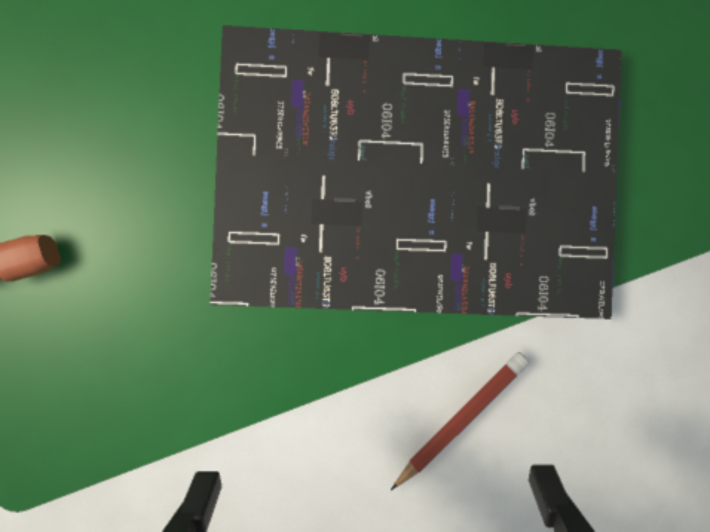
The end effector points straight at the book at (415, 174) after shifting one inch right and three inches up.
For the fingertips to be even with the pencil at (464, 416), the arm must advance two inches.
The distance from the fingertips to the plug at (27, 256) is seven inches.
